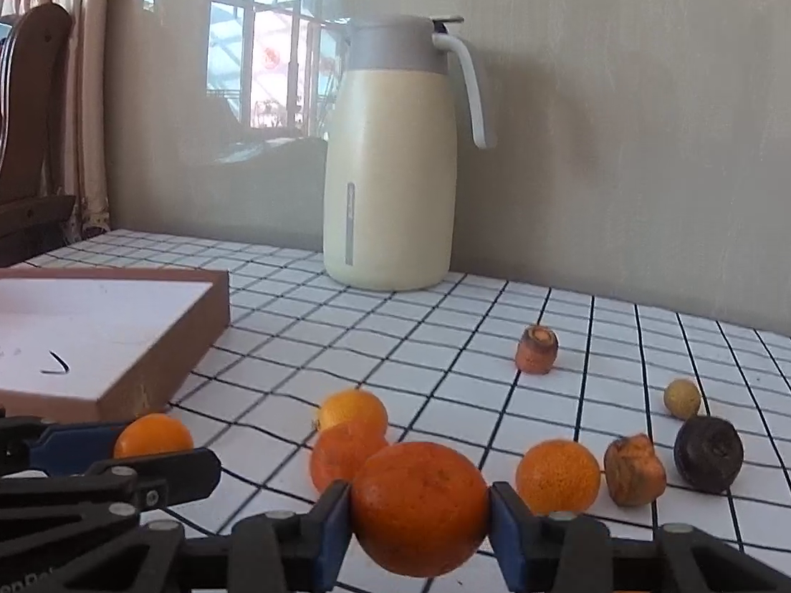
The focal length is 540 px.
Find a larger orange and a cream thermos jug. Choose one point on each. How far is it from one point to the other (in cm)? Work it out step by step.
Larger orange: at (420, 499), depth: about 11.9 cm
Cream thermos jug: at (392, 134), depth: about 45.3 cm
Offset in the image plane: about 24.3 cm
Depth offset = 45.3 - 11.9 = 33.4 cm
Total distance = sqrt(offset in the image plane^2 + depth offset^2) = sqrt(24.3^2 + 33.4^2) = 41.3 cm
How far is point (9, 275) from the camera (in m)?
0.40
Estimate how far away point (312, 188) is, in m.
0.65
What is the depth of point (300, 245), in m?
0.68
